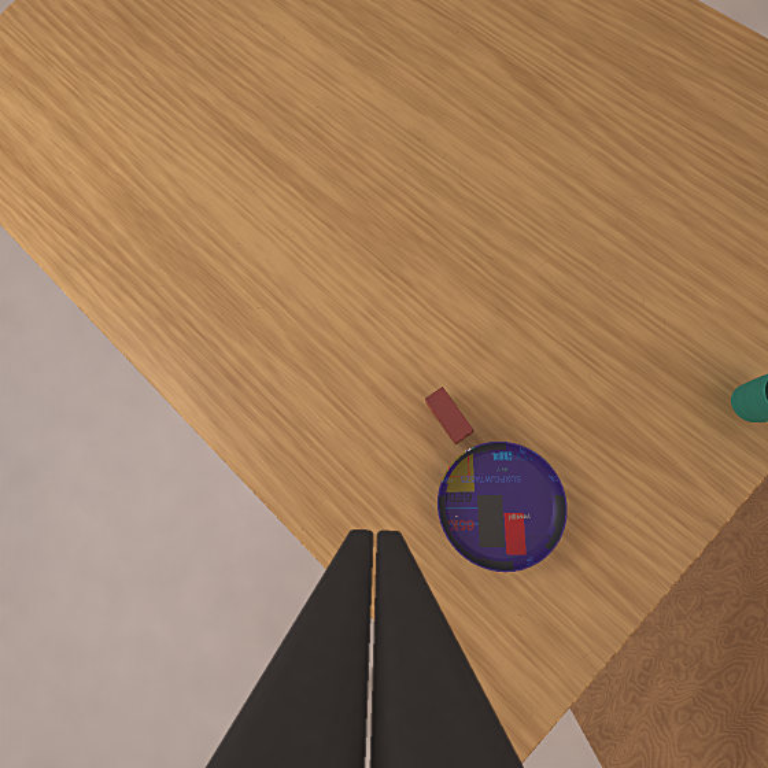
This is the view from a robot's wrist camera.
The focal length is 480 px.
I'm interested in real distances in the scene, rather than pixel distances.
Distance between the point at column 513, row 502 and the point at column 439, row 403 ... 12.4 cm
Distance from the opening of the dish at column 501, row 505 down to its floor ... 1.5 cm
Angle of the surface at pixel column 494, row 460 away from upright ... 89°
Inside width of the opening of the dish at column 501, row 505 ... 12.1 cm
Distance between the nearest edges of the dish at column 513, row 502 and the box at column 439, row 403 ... 1.1 cm
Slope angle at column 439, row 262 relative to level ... 0°
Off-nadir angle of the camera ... 13°
